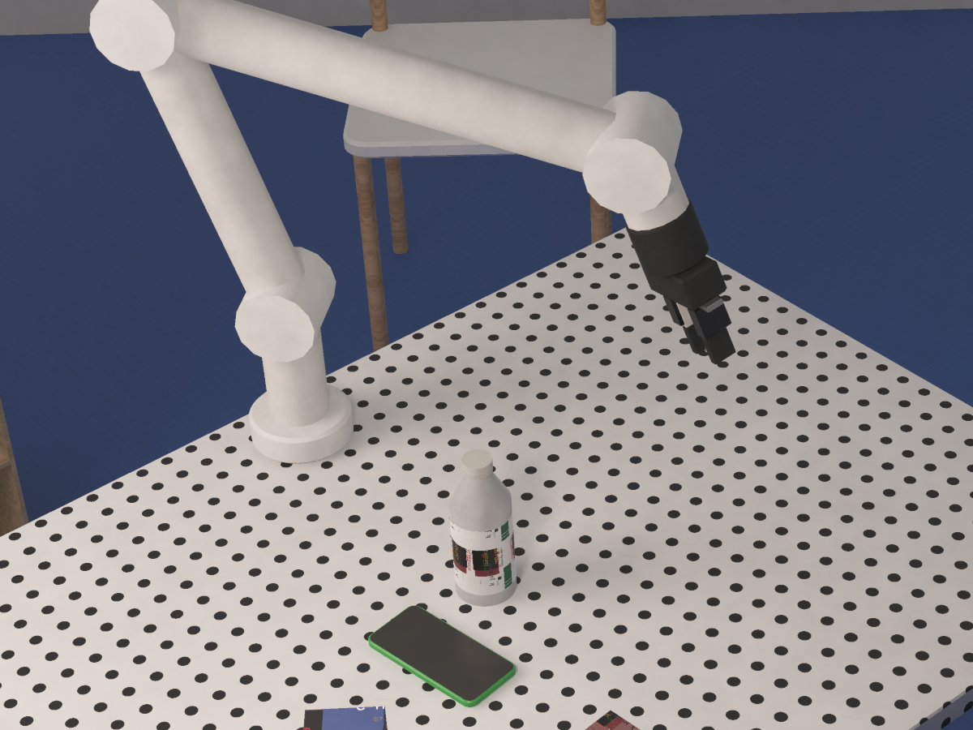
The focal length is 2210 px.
<question>For this image, determine the depth of the phone at [442, 655]. Roughly is fine.</question>
<answer>Measured from the camera, the phone at [442, 655] is 2.1 m away.</answer>
<question>How distant is point [725, 322] from the bottle at [482, 533]? Roughly is fine.</question>
<answer>Measured in 3D, the distance from the bottle at [482, 533] to point [725, 322] is 0.3 m.</answer>
<question>What's the depth to point [725, 322]? Roughly is fine.</question>
<answer>The depth of point [725, 322] is 2.2 m.</answer>
<question>i need the depth for the bottle at [482, 533]
Roughly is fine.</question>
<answer>Along the camera's viewing axis, the bottle at [482, 533] is 2.1 m out.</answer>
<question>Could you estimate how far point [477, 691] is from the camera? Roughly is fine.</question>
<answer>The depth at point [477, 691] is 2.1 m.</answer>
<question>what depth is point [328, 367] at
Roughly is fine.</question>
<answer>Measured from the camera, point [328, 367] is 3.8 m away.</answer>
<question>Check whether the distance from the camera to point [460, 684] exceeds 5 m. Write 1 for yes and 0 for no.</question>
<answer>0</answer>
